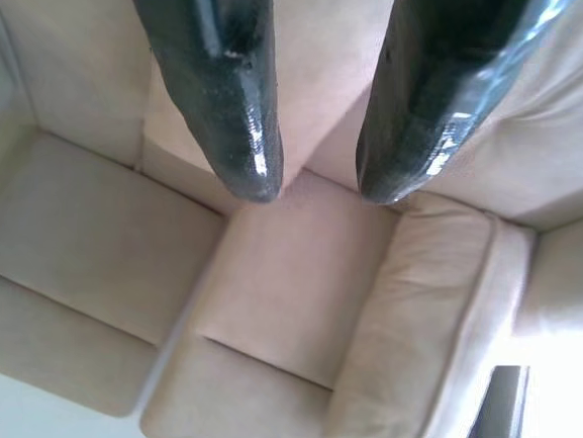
**Compare the depth of point [318, 251] and point [291, 111]; which is closer to the camera?
(A) point [291, 111]
(B) point [318, 251]**
(A)

**If I'm looking through this camera, how far away is the upright pillow near [422, 327]?
(A) 77.5 centimetres
(B) 37.1 centimetres**
(A)

**How much distance separates the camera from point [303, 197]?
(A) 140.1 centimetres
(B) 52.0 centimetres
(C) 85.4 centimetres**
(C)

**is point [523, 207] closer than 180 centimetres to the camera
(A) No
(B) Yes**
(B)

**Give me the direct distance from point [373, 270] to point [523, 207].
(A) 59.0 centimetres
(B) 31.3 centimetres**
(B)

**how far is point [6, 39] from the upright pillow near [422, 327] in real life
(A) 58.4 centimetres
(B) 175.9 centimetres
(C) 33.7 centimetres
(D) 101.4 centimetres**
(D)

**How far off is point [373, 270] from whoever took this picture?
(A) 60.6 centimetres
(B) 86.6 centimetres
(C) 123.8 centimetres**
(B)

**How far off is point [357, 319] from point [291, 111]?
(A) 87.4 centimetres
(B) 50.9 centimetres
(C) 150.1 centimetres**
(B)

